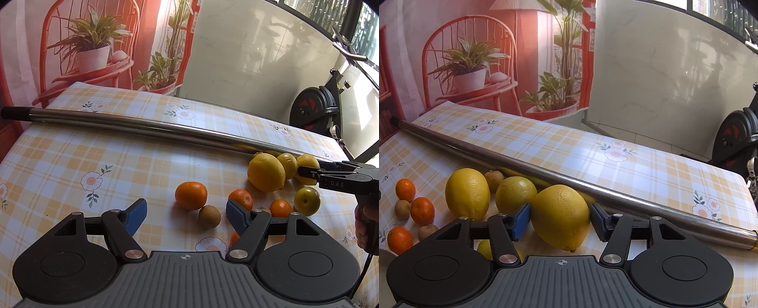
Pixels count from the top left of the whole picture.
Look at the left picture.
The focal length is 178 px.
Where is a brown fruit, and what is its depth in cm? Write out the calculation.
Location: (209, 217)
Edges: (201, 225), (216, 208)
Apparent size = sqrt((216 - 201)^2 + (225 - 208)^2) = 23 px
Physical size: about 2.6 cm
Distance from the camera = focal length * physical size / apparent size = 178 * 2.6 / 23 = 20.1 cm
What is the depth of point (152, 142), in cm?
28.5
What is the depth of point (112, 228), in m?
0.08
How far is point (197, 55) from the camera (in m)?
1.10
